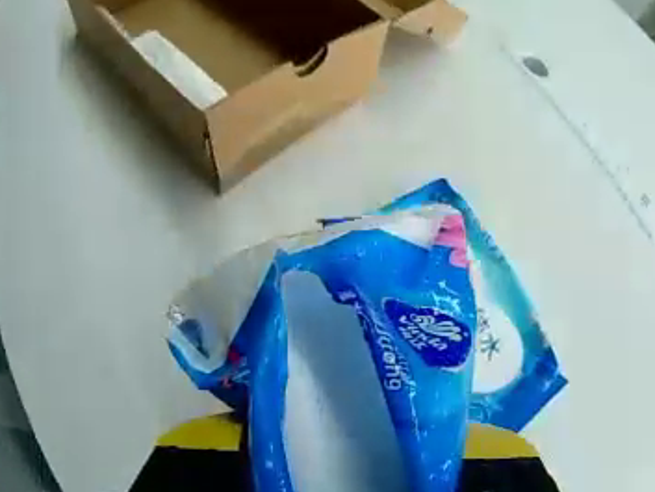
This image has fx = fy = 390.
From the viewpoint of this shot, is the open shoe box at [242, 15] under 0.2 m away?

no

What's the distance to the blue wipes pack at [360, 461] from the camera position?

about 0.070 m

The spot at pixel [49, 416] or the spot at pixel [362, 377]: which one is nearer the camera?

the spot at pixel [362, 377]

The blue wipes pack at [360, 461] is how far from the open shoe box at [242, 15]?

about 0.406 m

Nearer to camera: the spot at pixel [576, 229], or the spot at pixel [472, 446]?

the spot at pixel [472, 446]

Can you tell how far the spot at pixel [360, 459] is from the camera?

about 0.071 m

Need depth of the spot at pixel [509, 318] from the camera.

about 0.231 m

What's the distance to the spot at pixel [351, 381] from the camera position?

about 0.079 m

